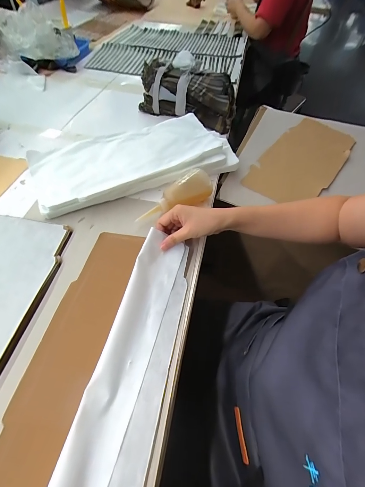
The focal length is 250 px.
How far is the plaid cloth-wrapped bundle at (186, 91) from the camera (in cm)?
72.9
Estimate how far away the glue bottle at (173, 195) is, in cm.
51.1
